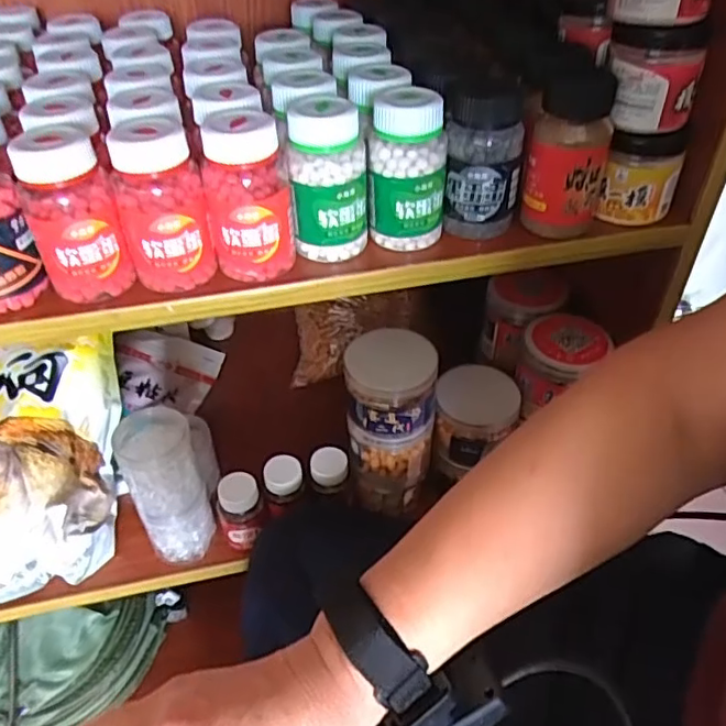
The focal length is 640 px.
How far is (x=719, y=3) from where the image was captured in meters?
0.41

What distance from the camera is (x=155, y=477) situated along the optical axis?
1.774 ft

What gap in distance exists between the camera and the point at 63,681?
697mm

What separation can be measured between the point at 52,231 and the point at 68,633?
51.4 cm

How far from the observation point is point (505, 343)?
660mm

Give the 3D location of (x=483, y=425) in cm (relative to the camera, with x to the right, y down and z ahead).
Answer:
(11.2, 5.8, 59.0)

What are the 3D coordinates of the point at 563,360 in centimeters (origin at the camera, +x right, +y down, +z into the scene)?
(18.3, -0.3, 58.1)

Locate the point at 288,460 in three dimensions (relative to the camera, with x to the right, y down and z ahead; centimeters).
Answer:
(-7.3, 9.5, 62.5)

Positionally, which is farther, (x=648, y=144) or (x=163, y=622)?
(x=163, y=622)

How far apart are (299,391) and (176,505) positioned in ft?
0.88

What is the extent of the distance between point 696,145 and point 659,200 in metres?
0.04

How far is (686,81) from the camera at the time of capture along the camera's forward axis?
0.42 m

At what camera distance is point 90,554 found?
595 millimetres

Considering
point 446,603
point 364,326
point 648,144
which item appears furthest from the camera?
point 364,326

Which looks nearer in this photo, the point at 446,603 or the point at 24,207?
the point at 446,603

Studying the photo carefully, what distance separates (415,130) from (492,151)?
6.1 centimetres

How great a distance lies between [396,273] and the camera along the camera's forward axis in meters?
0.44

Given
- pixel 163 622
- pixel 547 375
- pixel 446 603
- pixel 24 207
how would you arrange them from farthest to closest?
pixel 163 622, pixel 547 375, pixel 24 207, pixel 446 603

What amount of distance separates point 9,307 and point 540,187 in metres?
0.36

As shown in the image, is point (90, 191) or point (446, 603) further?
point (90, 191)

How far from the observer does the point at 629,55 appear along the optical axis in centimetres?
41.9

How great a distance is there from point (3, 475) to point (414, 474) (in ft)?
1.20

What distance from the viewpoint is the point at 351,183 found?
1.365ft
